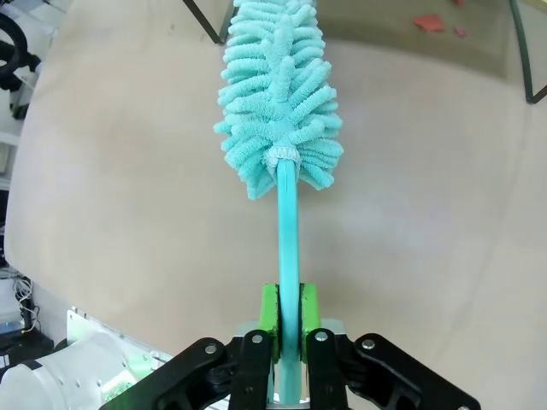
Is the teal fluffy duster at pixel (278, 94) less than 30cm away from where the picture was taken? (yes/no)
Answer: yes
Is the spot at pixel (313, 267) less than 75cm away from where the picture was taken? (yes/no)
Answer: yes
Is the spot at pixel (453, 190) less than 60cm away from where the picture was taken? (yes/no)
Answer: yes
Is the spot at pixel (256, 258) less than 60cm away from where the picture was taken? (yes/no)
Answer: yes
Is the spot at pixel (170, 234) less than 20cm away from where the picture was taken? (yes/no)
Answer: no
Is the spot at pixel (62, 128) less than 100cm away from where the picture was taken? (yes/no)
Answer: yes
